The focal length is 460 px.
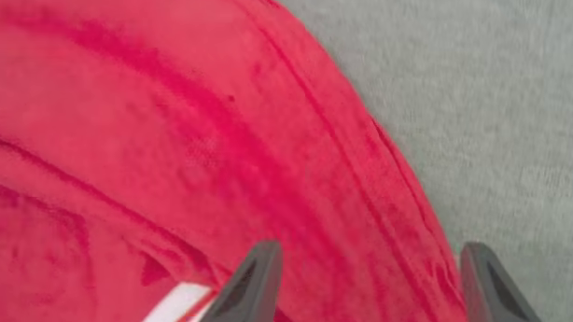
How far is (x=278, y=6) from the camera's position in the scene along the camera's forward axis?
0.202m

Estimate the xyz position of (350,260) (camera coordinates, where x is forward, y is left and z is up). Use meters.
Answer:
(0.171, -0.024, -0.038)

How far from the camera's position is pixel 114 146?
0.197m

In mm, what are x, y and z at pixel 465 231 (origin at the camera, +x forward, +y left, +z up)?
(170, -69, -28)

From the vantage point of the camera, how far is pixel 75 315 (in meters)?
0.195

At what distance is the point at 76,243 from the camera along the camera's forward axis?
0.656ft

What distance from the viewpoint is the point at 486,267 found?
0.089 metres

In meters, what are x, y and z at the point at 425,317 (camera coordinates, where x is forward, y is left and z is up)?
(0.161, -0.050, -0.058)

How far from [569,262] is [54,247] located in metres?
0.206

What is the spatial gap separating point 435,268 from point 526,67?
0.303ft

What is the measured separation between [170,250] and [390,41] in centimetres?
12.3

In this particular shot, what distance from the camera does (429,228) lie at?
0.170m

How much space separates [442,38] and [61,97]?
0.161 m

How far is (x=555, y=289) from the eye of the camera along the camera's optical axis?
15.9cm

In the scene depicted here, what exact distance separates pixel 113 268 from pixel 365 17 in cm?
14.6

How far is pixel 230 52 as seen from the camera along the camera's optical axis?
0.641ft

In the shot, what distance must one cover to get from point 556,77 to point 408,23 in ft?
0.217

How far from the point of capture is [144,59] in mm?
204
